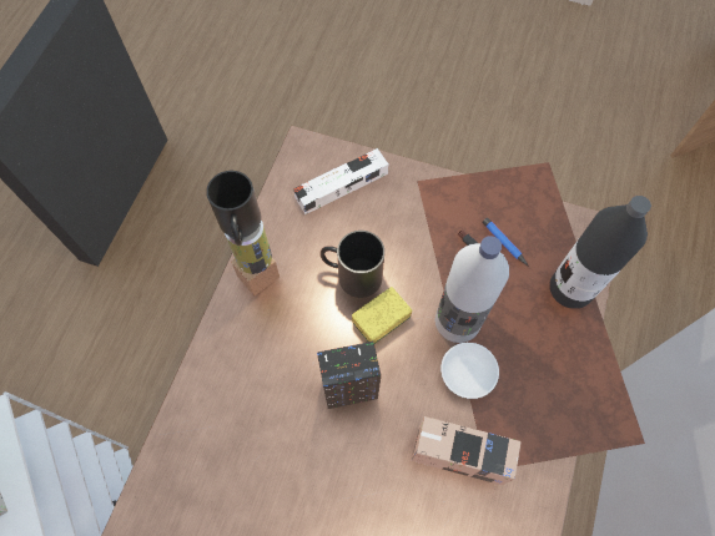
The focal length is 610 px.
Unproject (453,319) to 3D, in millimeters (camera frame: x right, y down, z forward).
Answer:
(167, 90, 1049)

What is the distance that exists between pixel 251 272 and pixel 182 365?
21.7cm

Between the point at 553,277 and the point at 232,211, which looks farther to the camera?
the point at 553,277

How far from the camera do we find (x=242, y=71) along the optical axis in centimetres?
250.2

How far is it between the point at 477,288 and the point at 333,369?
256 mm

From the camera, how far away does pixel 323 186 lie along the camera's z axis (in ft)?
4.079

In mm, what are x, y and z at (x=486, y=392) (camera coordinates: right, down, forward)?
(230, 222, 1074)

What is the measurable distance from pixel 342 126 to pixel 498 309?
1411 millimetres

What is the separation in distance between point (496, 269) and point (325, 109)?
1.675 m

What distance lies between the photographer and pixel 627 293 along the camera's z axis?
2084 mm

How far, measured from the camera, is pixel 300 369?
1116mm

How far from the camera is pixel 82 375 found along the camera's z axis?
6.424ft

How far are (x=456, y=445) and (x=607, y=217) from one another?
43.3 centimetres

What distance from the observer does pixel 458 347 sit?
1.111m

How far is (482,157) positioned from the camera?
7.626ft

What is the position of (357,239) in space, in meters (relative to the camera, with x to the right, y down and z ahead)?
(0.000, -0.052, 1.139)

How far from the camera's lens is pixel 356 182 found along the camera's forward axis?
1.259 m

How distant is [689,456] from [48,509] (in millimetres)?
1405

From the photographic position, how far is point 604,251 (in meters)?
0.967
